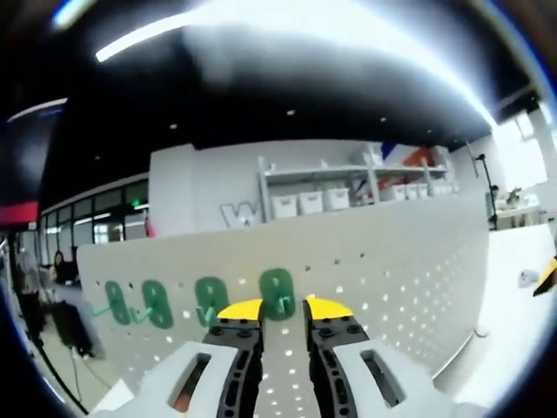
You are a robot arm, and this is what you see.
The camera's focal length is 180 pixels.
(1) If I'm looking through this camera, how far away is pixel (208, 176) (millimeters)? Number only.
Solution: 2630
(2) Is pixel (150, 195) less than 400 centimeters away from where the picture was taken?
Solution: yes
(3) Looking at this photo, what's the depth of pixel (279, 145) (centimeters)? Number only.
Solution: 284.2
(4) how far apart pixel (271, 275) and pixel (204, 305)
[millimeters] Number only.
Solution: 60
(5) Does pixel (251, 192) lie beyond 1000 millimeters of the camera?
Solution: yes
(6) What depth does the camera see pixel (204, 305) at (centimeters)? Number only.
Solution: 12.3
